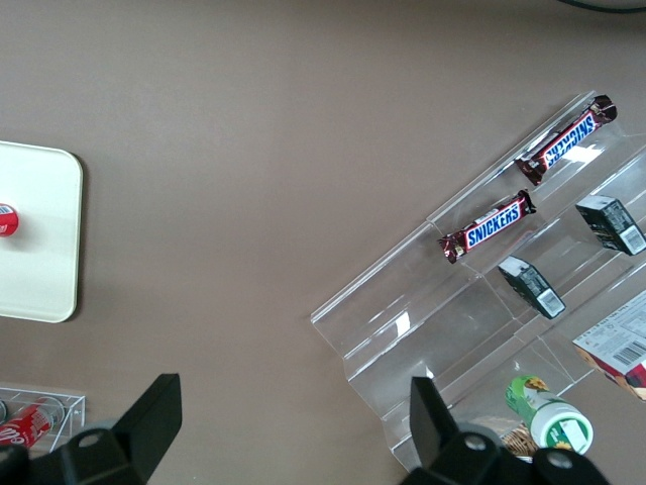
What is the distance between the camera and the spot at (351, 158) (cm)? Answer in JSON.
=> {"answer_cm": 58.2}
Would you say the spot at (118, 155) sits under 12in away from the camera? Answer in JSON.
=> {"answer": false}
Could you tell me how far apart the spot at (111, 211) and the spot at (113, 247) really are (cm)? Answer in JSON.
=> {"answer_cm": 5.3}
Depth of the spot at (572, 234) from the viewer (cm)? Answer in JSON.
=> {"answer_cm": 59.0}
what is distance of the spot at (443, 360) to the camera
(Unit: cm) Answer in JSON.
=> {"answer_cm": 61.8}
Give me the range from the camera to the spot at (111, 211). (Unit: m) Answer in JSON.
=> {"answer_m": 0.596}
